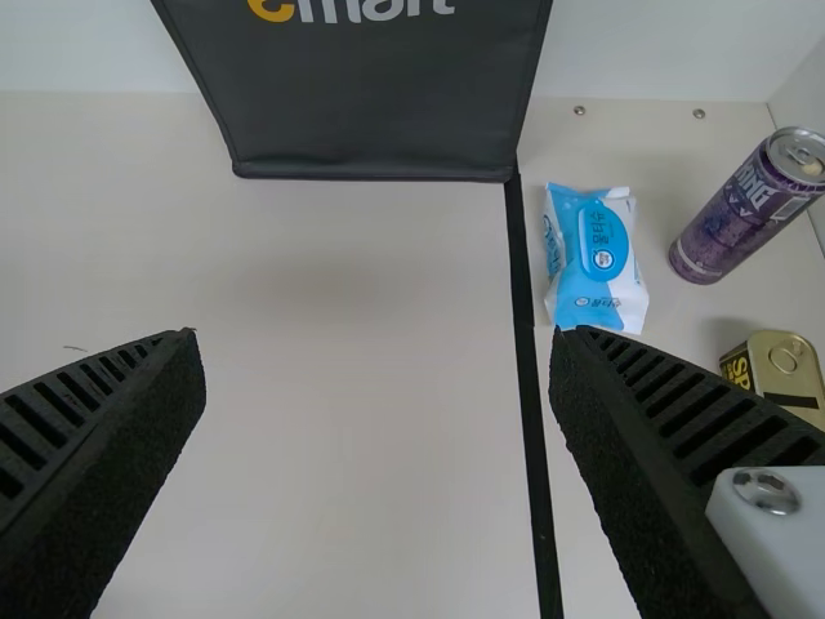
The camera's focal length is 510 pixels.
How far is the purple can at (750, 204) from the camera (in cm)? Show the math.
Real size ≈ 5.9 cm
Edges: (728, 178), (776, 234)
Apparent size = √((776 - 728)² + (234 - 178)²) = 74 px
Depth = focal length · real size / apparent size = 510 · 5.9 / 74 = 40.7 cm
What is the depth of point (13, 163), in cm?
54.1
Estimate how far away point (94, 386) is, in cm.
8.8
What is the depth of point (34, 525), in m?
0.062
